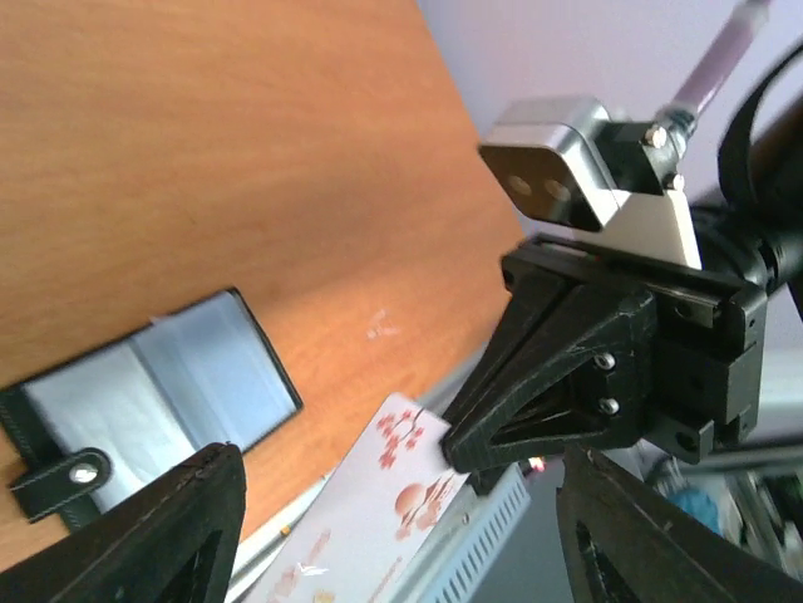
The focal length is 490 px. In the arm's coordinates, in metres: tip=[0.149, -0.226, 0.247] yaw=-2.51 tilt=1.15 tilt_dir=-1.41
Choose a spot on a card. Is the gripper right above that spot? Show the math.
Card: at (392, 489)
Going straight down, the gripper lands at: (62, 523)
Offset right in the image ≈ 0.051 m
Offset up in the image ≈ 0.006 m
Image right, in the arm's axes = (cos(yaw), sin(yaw)) = (cos(-2.51), sin(-2.51)) = (-0.807, -0.590)
Image up, in the arm's axes = (-sin(yaw), cos(yaw)) = (0.590, -0.807)
Move = offset right × image right + offset up × image up = 0.051 × (-0.807, -0.590) + 0.006 × (0.590, -0.807) = (-0.038, -0.035) m
Target = tip + move = (0.149, -0.226) + (-0.038, -0.035) = (0.111, -0.261) m
Length of the move = √((-0.038)² + (-0.035)²) = 0.052 m
Lined up (within 0.02 m)? 0.052 ≥ 0.02, so no
